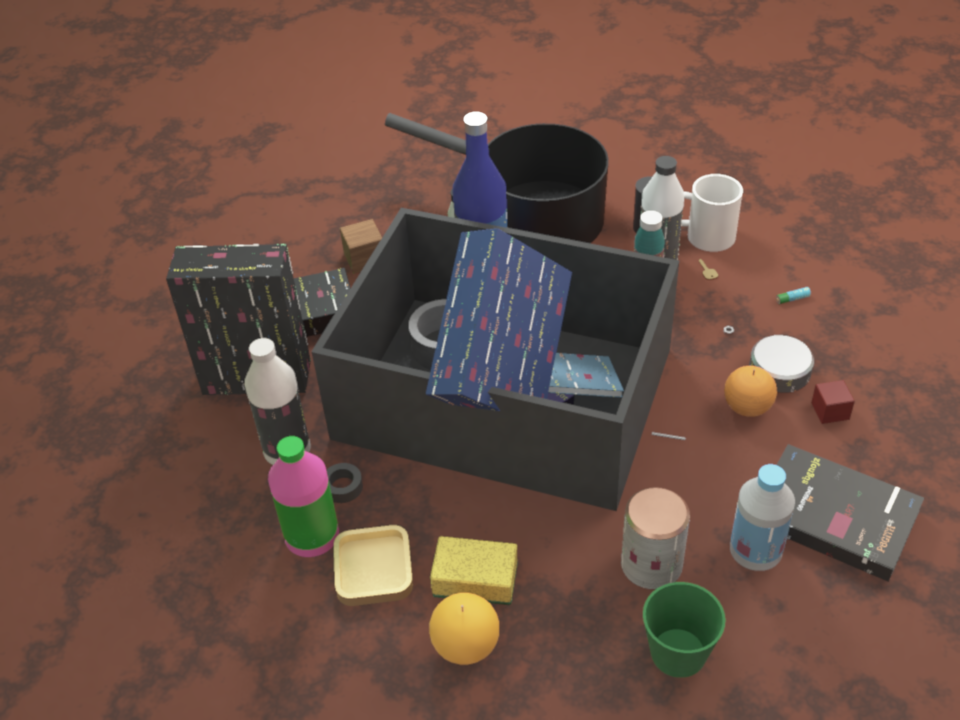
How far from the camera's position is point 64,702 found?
1331 millimetres

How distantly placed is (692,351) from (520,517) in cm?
38.1

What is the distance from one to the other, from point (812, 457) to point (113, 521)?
901mm

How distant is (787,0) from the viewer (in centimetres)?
234.5

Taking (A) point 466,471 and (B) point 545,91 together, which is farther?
(B) point 545,91

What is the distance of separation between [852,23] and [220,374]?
1431 mm

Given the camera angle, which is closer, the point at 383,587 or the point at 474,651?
the point at 474,651

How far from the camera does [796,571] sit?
141.1 cm

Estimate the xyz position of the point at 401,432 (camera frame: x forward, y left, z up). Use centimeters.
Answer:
(152.1, 10.2, -9.4)

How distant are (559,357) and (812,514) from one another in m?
0.403

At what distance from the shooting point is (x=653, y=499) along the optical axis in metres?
1.359

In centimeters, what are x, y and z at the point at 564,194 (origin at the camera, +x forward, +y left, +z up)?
(193.3, -13.9, 27.3)

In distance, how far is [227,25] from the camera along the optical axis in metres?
2.370

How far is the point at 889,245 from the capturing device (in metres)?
1.817

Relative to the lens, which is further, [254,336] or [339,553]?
[254,336]

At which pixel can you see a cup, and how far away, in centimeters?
(682, 627), 135.5 centimeters

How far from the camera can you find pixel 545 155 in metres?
1.925

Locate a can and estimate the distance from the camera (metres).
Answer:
[654, 537], 1.325 metres

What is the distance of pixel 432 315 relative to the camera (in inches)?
66.88
